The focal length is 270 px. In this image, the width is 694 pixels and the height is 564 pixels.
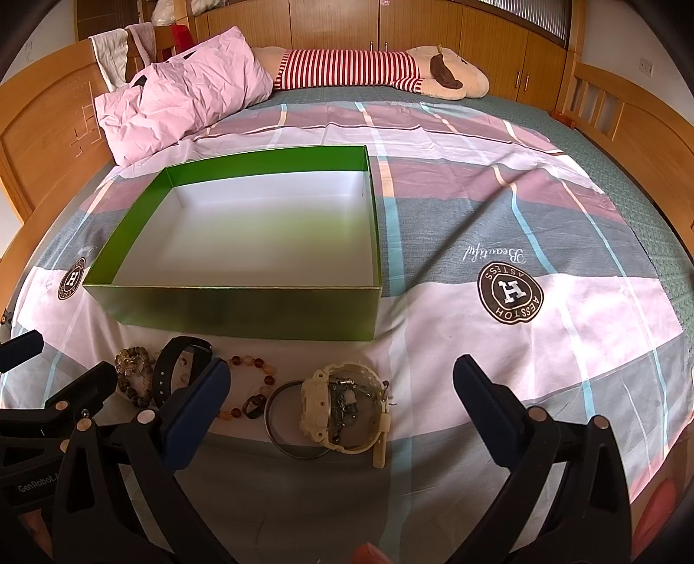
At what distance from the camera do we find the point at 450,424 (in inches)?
6.61

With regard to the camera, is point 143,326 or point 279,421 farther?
point 143,326

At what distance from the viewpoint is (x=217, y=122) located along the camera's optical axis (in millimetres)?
589

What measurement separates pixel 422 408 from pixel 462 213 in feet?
0.811

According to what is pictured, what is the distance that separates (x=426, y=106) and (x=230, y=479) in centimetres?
83.9

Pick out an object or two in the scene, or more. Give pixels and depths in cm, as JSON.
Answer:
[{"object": "box", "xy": [243, 308], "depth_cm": 17.6}]

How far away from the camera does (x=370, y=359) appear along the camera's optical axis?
20.3cm

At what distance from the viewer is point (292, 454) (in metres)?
0.159

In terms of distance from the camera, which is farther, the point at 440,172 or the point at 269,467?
the point at 440,172

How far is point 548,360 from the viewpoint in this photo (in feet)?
0.619

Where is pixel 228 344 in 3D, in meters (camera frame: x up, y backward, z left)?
(-0.053, -0.212, 0.098)

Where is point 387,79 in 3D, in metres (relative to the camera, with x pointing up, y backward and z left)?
(0.747, -0.763, -0.165)

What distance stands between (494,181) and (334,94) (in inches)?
24.82

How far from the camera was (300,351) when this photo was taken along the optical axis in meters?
0.209

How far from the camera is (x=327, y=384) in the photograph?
16.5cm

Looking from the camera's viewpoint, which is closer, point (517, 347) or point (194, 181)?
point (517, 347)

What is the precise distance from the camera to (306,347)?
21.1 centimetres

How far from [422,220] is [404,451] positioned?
247 millimetres
